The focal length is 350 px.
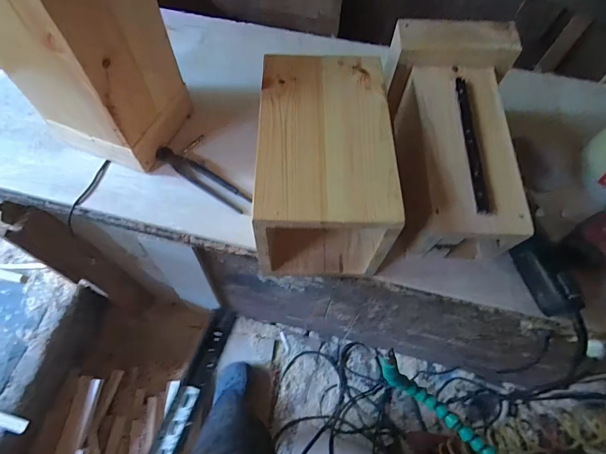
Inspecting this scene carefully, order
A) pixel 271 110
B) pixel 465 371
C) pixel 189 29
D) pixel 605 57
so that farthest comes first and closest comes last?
pixel 465 371 > pixel 605 57 > pixel 189 29 > pixel 271 110

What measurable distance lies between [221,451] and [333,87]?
1.951 feet

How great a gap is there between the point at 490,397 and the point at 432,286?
2.944ft

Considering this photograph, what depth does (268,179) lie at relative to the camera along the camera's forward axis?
45.2 centimetres

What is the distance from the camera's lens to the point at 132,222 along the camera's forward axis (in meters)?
0.666

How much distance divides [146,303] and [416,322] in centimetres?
95.8

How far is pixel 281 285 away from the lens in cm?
96.8

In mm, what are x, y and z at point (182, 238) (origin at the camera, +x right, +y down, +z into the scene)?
(-232, 22, 662)

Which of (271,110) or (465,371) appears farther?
(465,371)

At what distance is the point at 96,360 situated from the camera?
1.249m

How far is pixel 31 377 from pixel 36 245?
43.6 cm

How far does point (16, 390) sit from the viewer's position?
91.3 centimetres

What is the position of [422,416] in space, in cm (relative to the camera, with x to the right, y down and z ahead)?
(42.3, 67.3, 124.0)

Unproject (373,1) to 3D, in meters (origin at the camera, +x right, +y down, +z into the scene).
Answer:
(0.209, -0.674, 1.047)

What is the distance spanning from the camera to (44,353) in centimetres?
97.2

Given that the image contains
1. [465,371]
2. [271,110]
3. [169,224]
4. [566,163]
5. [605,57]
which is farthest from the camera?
[465,371]

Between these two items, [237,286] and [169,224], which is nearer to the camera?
[169,224]

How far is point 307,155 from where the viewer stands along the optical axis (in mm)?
474

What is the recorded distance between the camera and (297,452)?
1167 mm

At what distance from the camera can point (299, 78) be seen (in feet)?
1.780

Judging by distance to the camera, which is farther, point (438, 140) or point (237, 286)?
point (237, 286)

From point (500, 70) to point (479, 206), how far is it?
0.272m

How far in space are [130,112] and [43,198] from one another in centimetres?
27.9
